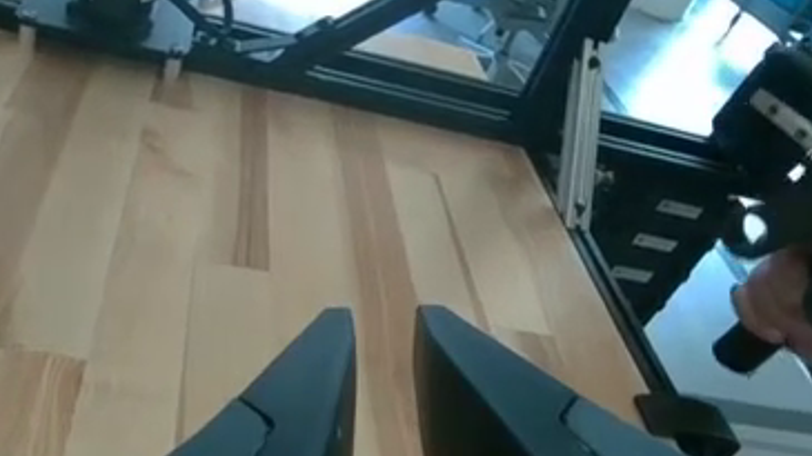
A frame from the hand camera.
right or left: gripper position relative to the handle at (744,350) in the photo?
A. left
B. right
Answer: A
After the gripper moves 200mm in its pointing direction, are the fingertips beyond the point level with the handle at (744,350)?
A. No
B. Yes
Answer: A
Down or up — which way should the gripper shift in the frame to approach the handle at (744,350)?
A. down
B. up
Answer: A
